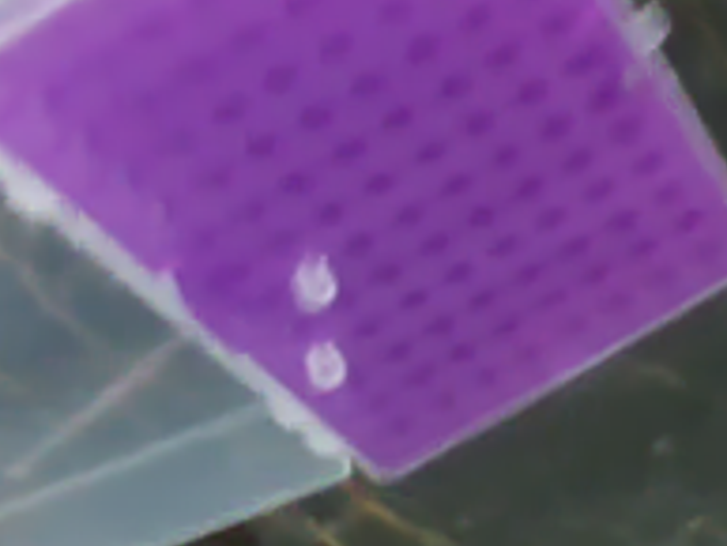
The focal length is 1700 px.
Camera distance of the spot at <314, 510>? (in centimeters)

~37.8 cm

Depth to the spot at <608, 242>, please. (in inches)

~10.7 in

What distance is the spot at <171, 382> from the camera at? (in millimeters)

~326 mm

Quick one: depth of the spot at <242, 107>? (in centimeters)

~23.4 cm

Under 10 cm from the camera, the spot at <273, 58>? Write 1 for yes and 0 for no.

0

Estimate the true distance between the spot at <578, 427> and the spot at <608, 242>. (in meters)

~0.119 m

